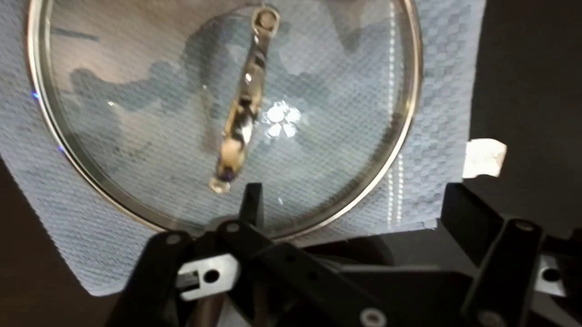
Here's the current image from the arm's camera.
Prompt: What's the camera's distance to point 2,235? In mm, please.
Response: 267 millimetres.

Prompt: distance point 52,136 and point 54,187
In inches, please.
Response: 1.7 inches.

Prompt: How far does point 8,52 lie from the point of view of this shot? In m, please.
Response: 0.204 metres.

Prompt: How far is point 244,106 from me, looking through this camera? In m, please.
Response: 0.182 metres.

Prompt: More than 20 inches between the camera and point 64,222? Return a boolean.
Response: False

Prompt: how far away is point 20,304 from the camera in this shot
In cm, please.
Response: 30.5 centimetres.

